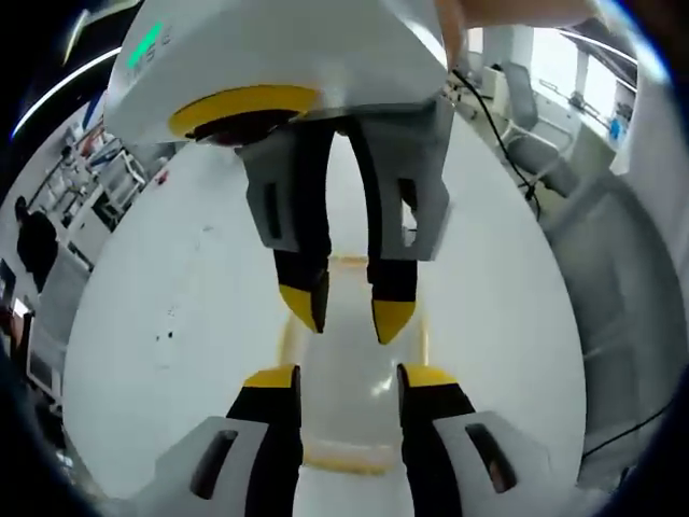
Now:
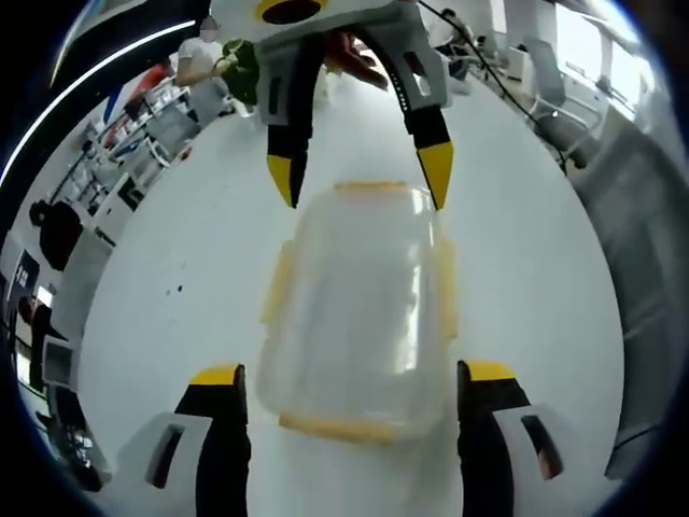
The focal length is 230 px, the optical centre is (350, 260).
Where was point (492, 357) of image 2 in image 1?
hidden
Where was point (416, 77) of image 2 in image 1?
moved
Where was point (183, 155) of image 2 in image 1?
[160, 179]
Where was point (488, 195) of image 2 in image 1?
[461, 249]
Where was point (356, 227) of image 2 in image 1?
[340, 286]
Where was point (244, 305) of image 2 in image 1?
[239, 358]
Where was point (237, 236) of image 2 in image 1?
[223, 286]
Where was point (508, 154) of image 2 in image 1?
[482, 201]
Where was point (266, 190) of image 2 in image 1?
[248, 237]
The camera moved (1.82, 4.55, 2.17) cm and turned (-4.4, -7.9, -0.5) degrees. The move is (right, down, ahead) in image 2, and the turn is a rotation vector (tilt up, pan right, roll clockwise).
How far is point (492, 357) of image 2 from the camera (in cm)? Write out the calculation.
Same point in image 1: hidden, so can't triangulate
Depth ≈ 14.9 cm
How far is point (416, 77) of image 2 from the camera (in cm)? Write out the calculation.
Same point in image 1: it moved, so can't triangulate
Depth ≈ 8.8 cm
